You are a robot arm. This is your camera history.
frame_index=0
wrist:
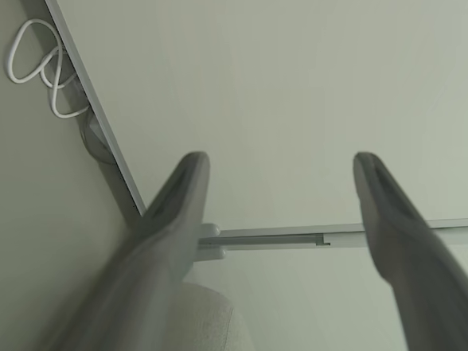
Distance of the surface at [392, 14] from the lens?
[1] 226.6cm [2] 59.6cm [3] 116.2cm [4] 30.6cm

2

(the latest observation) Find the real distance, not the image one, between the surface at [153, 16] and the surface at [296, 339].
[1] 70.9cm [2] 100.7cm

2

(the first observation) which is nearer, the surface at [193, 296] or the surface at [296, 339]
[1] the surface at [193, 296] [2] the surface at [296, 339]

1

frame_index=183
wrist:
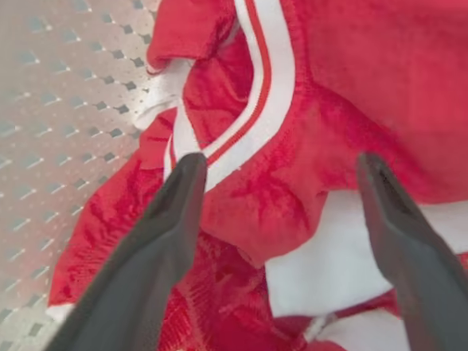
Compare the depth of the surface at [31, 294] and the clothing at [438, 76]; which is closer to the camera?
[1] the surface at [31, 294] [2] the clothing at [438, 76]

2

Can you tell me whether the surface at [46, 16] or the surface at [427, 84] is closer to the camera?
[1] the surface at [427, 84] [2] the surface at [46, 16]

1

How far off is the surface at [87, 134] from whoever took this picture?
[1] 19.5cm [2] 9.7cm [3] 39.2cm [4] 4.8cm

1

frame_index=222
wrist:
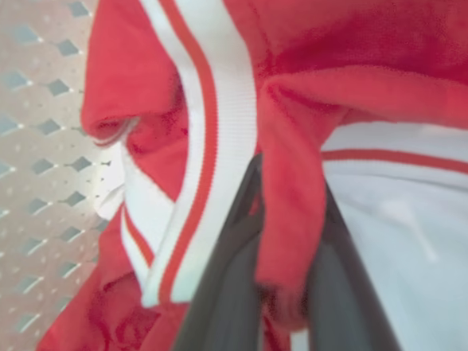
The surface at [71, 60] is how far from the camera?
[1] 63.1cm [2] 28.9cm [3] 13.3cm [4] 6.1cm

3

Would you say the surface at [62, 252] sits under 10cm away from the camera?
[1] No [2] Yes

1

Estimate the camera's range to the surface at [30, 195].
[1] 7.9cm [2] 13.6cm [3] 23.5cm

2

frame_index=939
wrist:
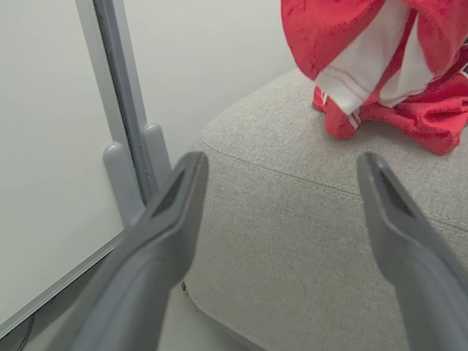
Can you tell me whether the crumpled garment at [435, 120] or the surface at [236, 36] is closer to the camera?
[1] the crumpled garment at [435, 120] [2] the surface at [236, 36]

1

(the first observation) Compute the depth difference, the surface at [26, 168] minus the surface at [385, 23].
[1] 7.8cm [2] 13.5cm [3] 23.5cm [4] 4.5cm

2

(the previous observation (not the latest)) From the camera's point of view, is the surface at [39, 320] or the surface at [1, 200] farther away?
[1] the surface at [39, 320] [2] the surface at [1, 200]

1

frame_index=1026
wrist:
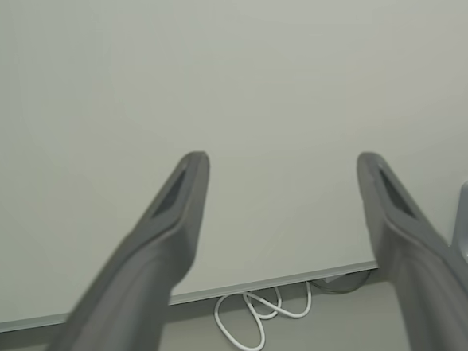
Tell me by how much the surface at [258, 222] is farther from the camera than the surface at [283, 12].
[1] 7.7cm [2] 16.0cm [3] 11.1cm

2

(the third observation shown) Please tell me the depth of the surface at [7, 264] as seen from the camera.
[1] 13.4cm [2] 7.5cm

1

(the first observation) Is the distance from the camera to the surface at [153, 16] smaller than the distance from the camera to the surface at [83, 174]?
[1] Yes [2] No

1

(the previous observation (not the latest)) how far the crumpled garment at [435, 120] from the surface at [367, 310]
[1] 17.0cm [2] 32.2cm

1

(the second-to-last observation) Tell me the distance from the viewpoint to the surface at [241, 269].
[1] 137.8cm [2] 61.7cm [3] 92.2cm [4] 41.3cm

4

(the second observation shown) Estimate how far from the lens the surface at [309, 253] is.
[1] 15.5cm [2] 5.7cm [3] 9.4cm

1

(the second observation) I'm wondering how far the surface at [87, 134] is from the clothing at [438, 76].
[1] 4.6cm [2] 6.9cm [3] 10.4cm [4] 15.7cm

4

